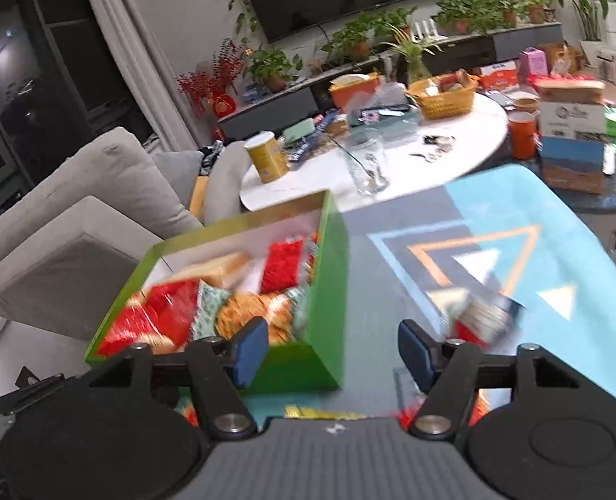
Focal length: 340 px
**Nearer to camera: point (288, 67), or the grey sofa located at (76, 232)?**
The grey sofa located at (76, 232).

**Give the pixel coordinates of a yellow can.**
(267, 158)

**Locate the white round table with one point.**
(458, 139)

